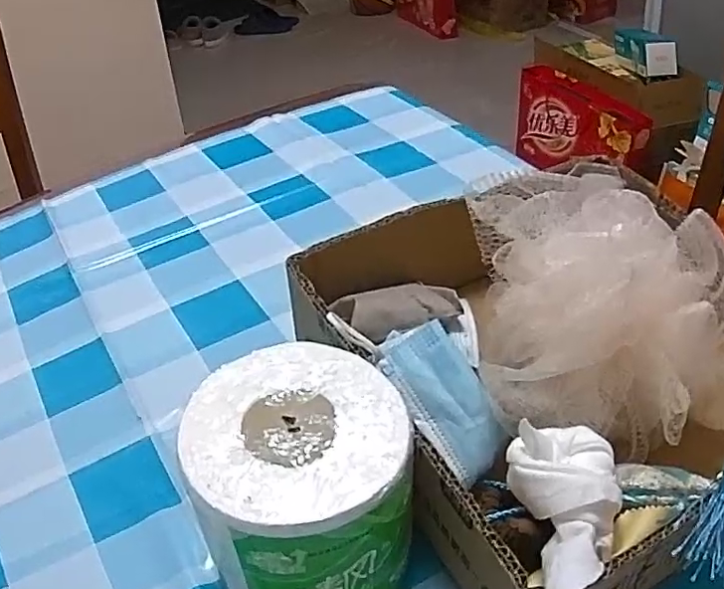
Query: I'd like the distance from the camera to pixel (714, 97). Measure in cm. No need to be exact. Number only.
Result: 150
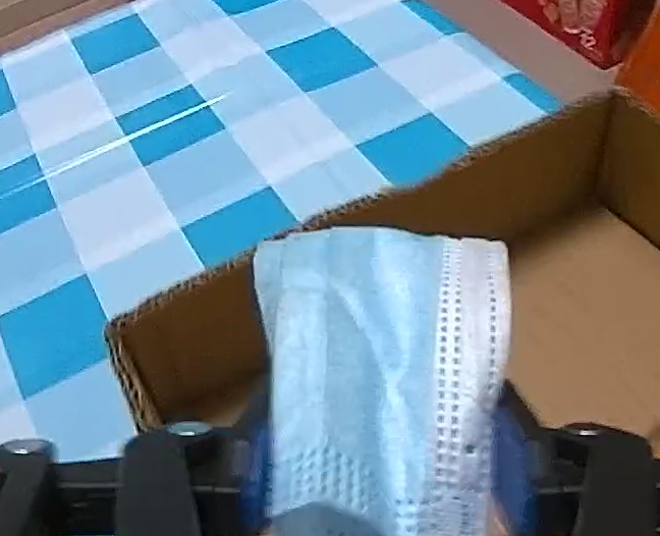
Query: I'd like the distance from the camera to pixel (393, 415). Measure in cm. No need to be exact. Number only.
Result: 12
